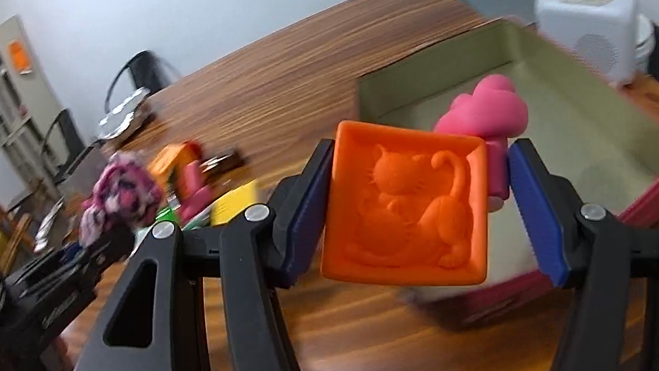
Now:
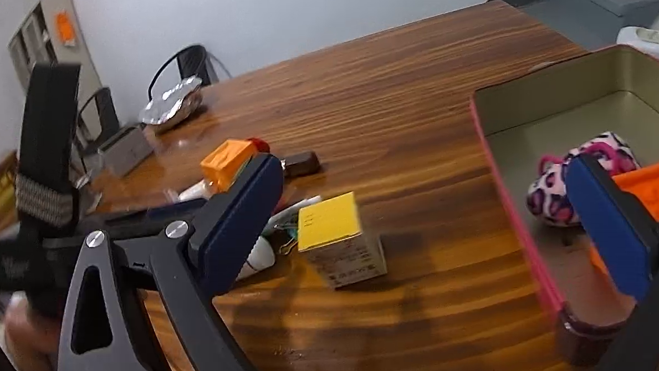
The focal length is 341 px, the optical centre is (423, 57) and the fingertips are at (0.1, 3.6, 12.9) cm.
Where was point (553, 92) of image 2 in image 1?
[439, 71]
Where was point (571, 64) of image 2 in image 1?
[451, 42]
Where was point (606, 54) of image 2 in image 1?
[487, 29]
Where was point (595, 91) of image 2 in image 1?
[485, 63]
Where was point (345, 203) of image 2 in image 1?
[245, 194]
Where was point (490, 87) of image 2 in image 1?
[371, 72]
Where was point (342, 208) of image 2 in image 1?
[243, 198]
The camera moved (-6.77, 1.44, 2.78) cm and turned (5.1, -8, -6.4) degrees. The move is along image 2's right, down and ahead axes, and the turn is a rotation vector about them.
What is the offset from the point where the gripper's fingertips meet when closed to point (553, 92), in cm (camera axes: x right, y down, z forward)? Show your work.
Same point in image 1: (439, 71)
Lens distortion: too large to triangulate
Depth ≈ 32.3 cm
Right of the camera ≈ 13.1 cm
Down from the camera ≈ 3.5 cm
From the fingertips = (right, down, depth) − fingertips = (13.1, 3.5, 32.3) − (0.1, 3.6, 12.9) = (13.0, -0.1, 19.4) cm
Is that point where the fingertips would close? no
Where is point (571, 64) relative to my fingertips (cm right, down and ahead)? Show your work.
Same point in image 1: (451, 42)
Lens distortion: too large to triangulate
Depth ≈ 31.4 cm
Right of the camera ≈ 14.6 cm
Down from the camera ≈ 0.7 cm
From the fingertips = (right, down, depth) − fingertips = (14.6, 0.7, 31.4) − (0.1, 3.6, 12.9) = (14.5, -2.9, 18.5) cm
Is that point where the fingertips would close? no
